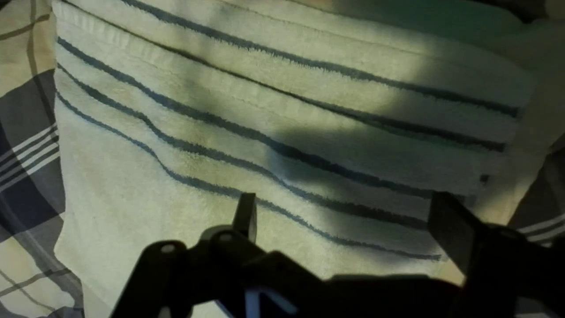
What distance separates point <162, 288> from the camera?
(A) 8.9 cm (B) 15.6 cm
A
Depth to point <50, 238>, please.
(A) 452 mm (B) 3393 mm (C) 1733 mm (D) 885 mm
A
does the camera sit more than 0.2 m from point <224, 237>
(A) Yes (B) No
B
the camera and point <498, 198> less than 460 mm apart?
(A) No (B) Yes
B
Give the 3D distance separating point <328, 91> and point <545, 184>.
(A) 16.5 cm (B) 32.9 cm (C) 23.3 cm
C
